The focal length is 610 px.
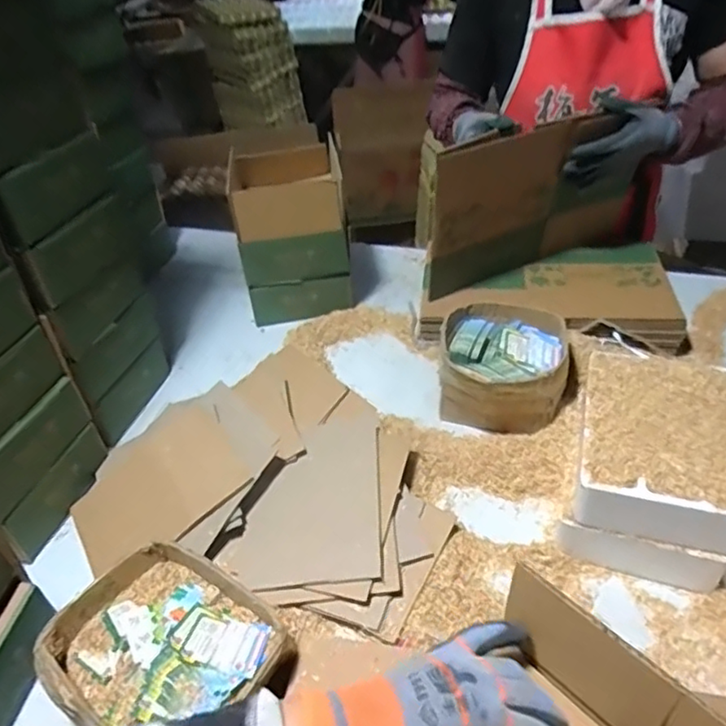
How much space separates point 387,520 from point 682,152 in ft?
2.483

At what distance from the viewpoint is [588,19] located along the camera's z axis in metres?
0.979

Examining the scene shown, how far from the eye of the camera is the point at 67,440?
0.842m

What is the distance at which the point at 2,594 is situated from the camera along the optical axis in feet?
2.163

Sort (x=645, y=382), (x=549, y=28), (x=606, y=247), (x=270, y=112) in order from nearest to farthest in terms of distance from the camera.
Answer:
(x=645, y=382)
(x=549, y=28)
(x=606, y=247)
(x=270, y=112)

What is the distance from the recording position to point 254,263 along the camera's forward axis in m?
1.100

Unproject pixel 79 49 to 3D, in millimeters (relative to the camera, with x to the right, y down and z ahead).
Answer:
(-408, -451, 874)

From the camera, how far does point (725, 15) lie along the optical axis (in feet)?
3.230

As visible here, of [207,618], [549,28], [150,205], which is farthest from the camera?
[150,205]

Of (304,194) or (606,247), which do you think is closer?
(304,194)

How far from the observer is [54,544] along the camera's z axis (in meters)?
0.826

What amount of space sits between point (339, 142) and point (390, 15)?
28.67 inches

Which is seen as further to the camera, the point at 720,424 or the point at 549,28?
the point at 549,28

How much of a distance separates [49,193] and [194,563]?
1.611 ft

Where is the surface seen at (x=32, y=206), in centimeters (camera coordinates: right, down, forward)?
(-40.2, -19.1, 73.9)

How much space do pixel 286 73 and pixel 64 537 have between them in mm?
2359

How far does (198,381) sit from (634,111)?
0.847m

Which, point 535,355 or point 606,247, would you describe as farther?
point 606,247

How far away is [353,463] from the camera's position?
827 mm

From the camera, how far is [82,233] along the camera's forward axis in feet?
2.717

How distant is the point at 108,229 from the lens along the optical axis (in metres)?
0.876

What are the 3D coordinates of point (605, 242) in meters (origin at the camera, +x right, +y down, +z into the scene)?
(0.468, -0.231, 1.172)

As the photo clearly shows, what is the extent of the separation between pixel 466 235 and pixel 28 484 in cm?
73.8
